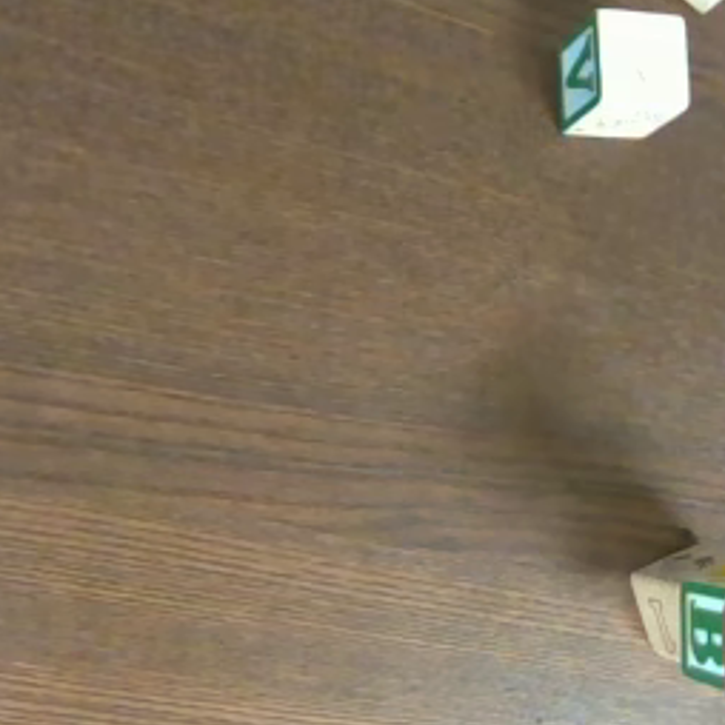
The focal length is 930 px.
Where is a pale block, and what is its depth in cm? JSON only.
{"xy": [626, 49], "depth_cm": 28.6}
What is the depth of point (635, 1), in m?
0.323
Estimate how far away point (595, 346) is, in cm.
31.3
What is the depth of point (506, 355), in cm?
30.5
